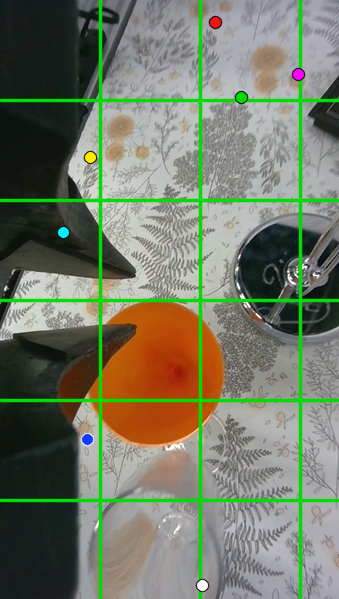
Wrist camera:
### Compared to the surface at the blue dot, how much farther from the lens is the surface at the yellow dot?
84 mm.

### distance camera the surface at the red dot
439 mm.

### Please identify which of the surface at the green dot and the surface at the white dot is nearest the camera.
The surface at the white dot.

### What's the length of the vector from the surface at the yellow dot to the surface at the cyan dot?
407 mm.

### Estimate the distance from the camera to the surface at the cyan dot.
68 mm.

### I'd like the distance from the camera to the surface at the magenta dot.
396 mm.

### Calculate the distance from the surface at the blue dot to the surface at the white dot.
251 mm.

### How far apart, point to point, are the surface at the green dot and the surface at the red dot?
142 mm.

